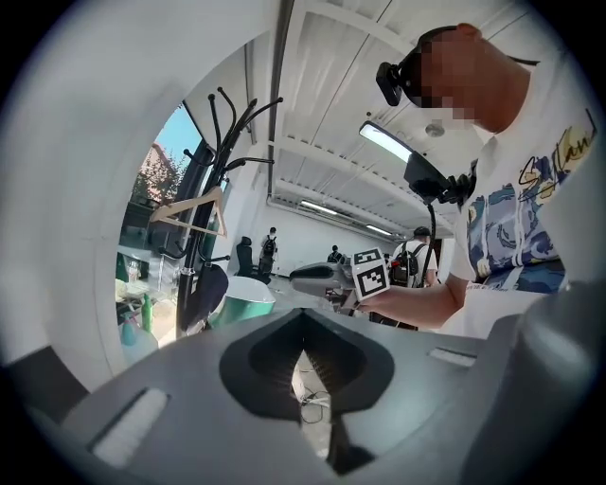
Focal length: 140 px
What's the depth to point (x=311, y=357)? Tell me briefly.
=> Point (x=311, y=357) sits 0.089 metres from the camera.
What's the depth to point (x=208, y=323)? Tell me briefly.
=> Point (x=208, y=323) sits 1.164 metres from the camera.
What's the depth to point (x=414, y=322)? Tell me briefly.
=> Point (x=414, y=322) sits 0.231 metres from the camera.
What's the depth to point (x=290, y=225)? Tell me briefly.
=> Point (x=290, y=225) sits 4.411 metres from the camera.
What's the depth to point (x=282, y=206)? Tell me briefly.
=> Point (x=282, y=206) sits 4.346 metres from the camera.
